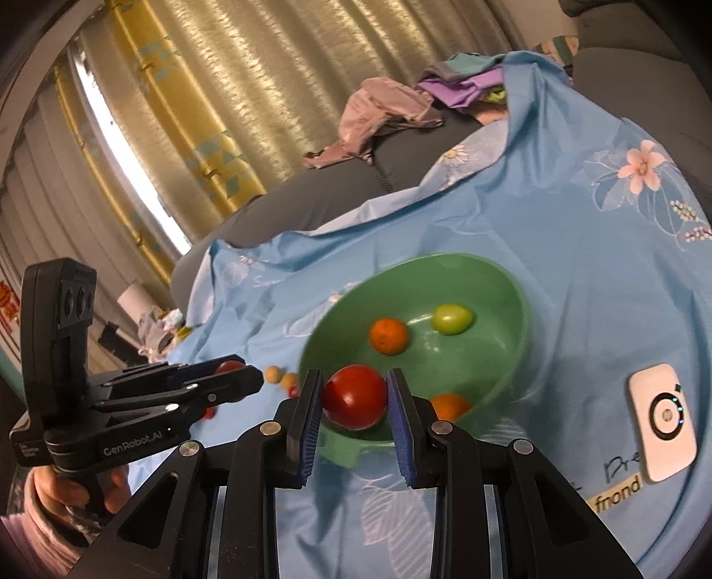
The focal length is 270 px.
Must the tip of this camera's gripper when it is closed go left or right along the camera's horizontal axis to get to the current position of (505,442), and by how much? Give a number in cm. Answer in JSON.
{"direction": "right", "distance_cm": 11.4}

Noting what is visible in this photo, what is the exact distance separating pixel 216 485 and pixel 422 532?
16.5cm

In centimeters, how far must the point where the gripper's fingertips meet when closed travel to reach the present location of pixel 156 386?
14.3

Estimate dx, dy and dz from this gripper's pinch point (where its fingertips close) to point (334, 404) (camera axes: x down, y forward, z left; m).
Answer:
(0.005, -0.018, 0.010)

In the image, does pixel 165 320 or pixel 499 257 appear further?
pixel 165 320

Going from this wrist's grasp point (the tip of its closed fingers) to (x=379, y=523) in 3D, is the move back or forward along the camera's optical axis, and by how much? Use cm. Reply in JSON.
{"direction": "forward", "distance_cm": 3.6}

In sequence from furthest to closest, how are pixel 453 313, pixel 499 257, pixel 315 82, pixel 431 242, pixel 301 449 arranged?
1. pixel 315 82
2. pixel 431 242
3. pixel 499 257
4. pixel 453 313
5. pixel 301 449

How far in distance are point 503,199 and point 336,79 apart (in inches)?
33.35

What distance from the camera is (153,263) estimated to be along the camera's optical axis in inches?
43.33

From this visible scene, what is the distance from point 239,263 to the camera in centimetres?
68.5

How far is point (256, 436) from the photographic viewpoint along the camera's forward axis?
72 millimetres

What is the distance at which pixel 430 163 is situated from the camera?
1.750 ft

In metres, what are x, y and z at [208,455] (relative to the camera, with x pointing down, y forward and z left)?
(0.046, 0.067, 0.045)

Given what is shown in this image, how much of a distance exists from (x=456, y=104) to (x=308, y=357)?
583 millimetres

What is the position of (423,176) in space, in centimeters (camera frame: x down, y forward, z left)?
(-28.6, 54.6, -15.2)

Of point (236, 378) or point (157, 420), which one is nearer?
point (157, 420)

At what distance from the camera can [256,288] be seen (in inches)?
26.89

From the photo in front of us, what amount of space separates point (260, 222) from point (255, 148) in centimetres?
50.8

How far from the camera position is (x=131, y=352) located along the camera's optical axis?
3.752ft

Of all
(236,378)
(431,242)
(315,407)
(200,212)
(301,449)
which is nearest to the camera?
(301,449)

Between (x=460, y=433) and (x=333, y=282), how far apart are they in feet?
1.475

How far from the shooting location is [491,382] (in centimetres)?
21.3

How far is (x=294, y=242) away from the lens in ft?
2.060

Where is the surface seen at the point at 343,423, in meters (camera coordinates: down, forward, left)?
(0.052, 0.112, 0.005)

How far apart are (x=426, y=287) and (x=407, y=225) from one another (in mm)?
278

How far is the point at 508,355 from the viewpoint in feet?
0.701
